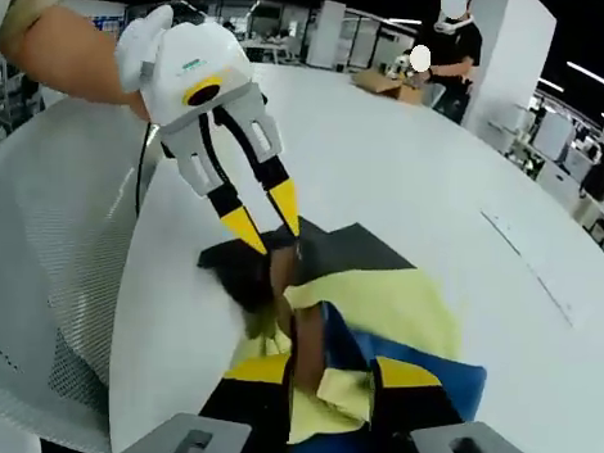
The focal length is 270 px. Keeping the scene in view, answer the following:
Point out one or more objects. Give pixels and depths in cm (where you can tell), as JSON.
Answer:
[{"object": "cardboard box", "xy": [386, 84], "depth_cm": 117.8}, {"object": "template", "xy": [354, 244], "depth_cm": 24.1}, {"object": "chair", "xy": [18, 284]}]

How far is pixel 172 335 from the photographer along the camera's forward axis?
191 mm

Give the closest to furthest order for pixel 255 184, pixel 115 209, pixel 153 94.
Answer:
pixel 153 94, pixel 115 209, pixel 255 184

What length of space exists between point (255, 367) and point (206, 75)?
14.8 centimetres

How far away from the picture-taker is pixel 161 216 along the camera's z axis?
29.7 cm

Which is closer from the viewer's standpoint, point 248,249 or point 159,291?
point 159,291

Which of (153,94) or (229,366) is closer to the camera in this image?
(153,94)

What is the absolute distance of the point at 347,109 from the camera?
81.4 cm

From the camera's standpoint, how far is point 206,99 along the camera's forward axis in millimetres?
150

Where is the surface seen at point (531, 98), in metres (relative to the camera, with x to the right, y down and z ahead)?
(2.662, -1.558, 2.085)

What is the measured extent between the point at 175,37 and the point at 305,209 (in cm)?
25.9

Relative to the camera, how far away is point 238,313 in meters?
0.220

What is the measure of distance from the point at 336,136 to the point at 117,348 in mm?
559

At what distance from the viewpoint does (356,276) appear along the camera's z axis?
0.684 feet

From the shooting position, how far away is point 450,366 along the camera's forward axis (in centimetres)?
14.6

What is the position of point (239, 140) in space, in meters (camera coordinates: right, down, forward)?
(-0.049, -0.067, 0.202)

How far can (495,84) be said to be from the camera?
6.517ft

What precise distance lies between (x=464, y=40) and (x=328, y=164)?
142.6cm
